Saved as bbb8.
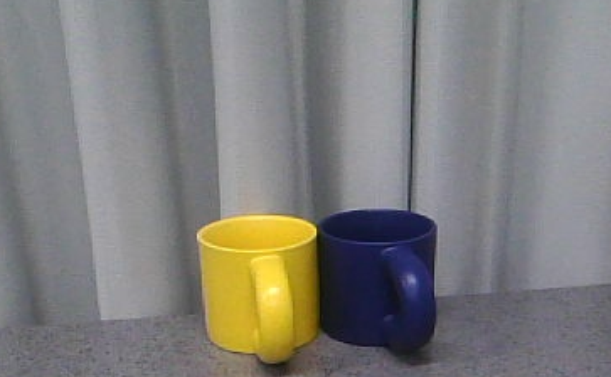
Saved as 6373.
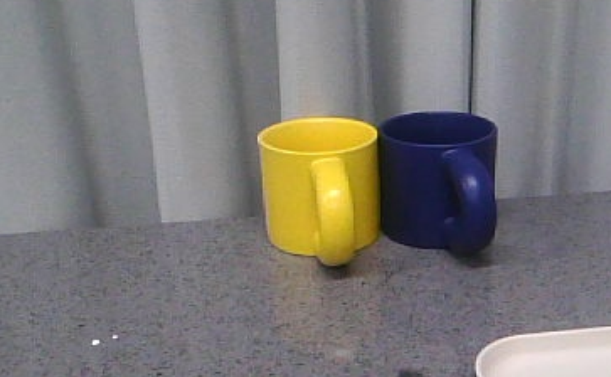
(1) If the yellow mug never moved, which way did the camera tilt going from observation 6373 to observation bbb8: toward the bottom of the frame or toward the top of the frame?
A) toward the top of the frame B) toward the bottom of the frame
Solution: A
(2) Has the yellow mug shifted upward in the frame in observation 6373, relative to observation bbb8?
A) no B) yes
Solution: B
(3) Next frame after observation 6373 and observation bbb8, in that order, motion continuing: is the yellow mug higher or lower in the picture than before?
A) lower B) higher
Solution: A
